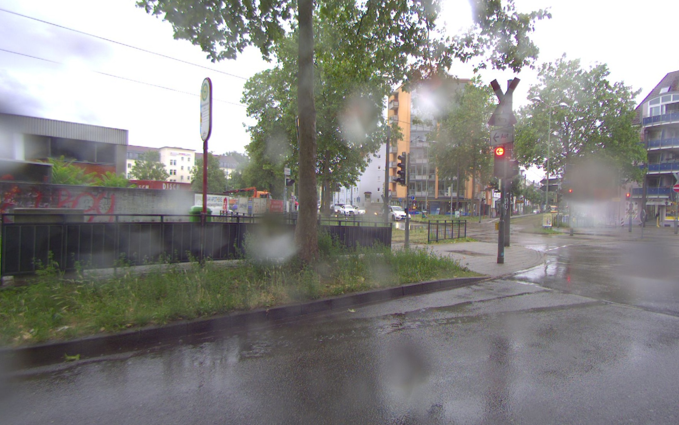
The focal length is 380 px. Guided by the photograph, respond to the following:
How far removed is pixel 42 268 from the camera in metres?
5.53

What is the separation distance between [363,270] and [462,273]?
7.69 ft

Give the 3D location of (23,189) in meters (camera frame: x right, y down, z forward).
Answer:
(-11.02, -0.79, 13.78)

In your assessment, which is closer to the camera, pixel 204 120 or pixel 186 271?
pixel 186 271

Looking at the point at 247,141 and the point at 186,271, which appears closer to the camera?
the point at 186,271

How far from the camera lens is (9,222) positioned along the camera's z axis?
564cm

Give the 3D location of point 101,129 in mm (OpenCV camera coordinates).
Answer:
(-12494, -4187, 20526)

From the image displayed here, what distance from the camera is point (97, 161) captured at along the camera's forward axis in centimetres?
2053

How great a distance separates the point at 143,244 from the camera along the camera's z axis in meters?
6.77

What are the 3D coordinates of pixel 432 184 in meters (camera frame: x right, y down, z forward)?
(16.35, -4.68, 66.20)

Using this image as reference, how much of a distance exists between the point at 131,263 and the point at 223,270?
147 centimetres

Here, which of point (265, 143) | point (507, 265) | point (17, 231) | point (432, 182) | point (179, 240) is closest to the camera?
point (17, 231)

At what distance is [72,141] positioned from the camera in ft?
75.7

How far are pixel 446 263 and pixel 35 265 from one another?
24.4ft

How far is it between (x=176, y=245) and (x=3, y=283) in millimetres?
2378

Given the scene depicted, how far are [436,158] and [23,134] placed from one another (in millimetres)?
47877

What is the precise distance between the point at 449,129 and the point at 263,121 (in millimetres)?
29586

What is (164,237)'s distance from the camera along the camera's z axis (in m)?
6.99

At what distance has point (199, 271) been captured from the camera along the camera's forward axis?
6.85m

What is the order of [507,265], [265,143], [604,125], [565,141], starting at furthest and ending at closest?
[565,141], [604,125], [265,143], [507,265]

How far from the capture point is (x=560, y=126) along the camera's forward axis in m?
36.2

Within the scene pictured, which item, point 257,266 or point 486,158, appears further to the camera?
point 486,158

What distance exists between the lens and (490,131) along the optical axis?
423 inches
